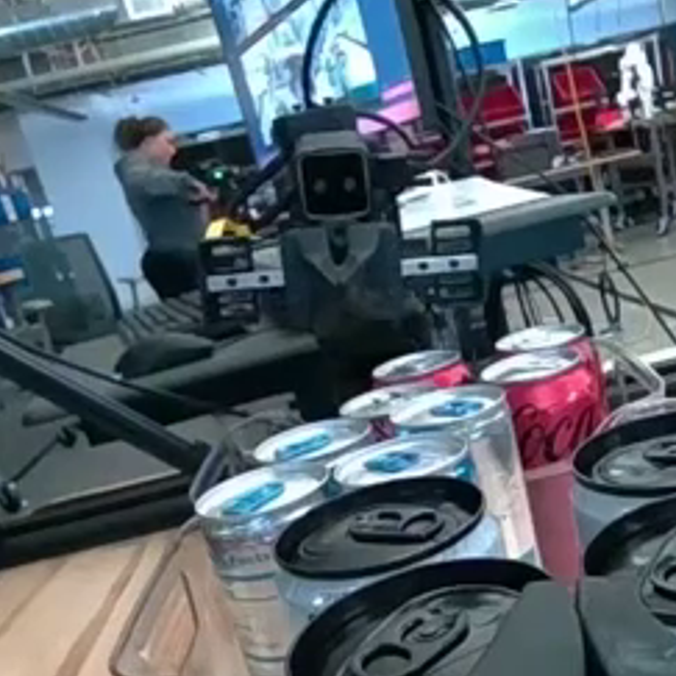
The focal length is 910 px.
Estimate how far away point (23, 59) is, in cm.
442.1
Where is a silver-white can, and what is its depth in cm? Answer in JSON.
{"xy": [674, 452], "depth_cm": 23.0}
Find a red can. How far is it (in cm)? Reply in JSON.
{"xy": [415, 365], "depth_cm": 53.6}
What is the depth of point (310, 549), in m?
0.228
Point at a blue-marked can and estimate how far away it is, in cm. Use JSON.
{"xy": [410, 521], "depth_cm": 22.7}
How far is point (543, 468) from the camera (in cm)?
46.2
